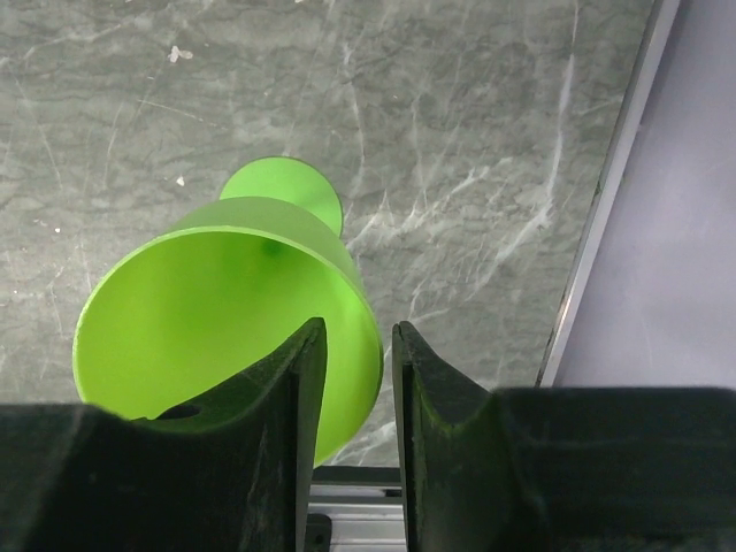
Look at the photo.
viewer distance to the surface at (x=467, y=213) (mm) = 288
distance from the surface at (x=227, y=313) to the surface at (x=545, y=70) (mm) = 222
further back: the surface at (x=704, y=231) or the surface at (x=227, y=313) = surface at (x=704, y=231)
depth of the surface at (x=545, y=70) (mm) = 261
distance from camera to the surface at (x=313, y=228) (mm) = 139
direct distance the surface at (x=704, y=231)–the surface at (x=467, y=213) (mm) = 139
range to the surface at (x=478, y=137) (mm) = 271
